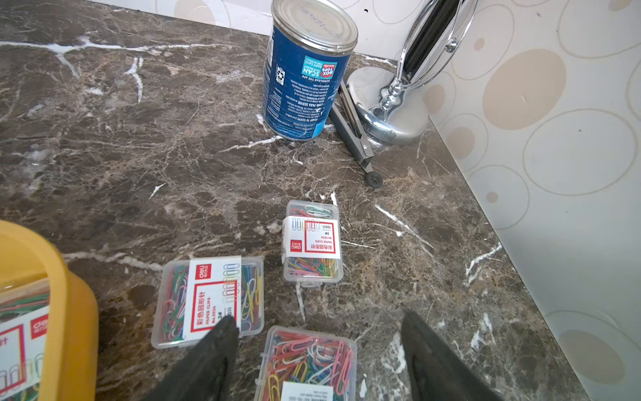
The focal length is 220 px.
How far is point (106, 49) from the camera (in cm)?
25.7
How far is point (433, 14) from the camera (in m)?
0.434
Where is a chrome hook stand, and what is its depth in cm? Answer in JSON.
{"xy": [386, 94], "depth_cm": 35.3}
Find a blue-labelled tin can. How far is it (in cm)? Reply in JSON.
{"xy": [314, 35], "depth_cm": 19.6}
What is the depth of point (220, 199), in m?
0.218
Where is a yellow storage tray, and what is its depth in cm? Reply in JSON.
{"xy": [65, 369], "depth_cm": 10.0}
